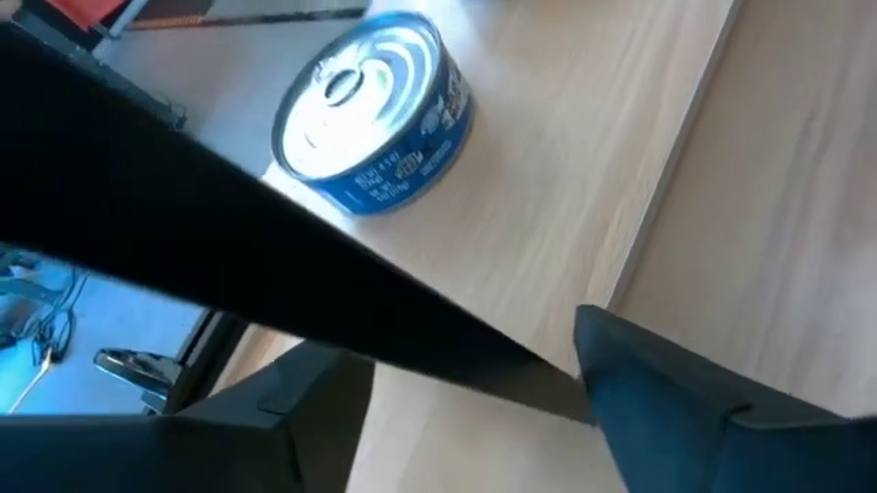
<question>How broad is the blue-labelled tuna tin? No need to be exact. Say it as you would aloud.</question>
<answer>Eight centimetres</answer>
